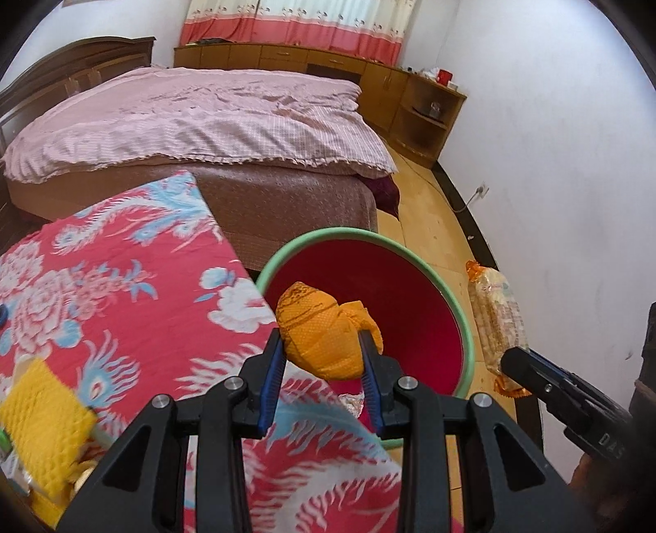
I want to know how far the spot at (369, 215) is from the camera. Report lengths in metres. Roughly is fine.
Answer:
0.64 metres.
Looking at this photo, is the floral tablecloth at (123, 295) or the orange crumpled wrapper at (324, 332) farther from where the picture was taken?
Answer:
The floral tablecloth.
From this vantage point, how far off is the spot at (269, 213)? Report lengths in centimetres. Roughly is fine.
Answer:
57 centimetres.
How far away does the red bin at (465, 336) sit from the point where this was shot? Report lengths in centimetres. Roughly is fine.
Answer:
25 centimetres.
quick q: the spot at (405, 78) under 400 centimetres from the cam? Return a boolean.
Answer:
True
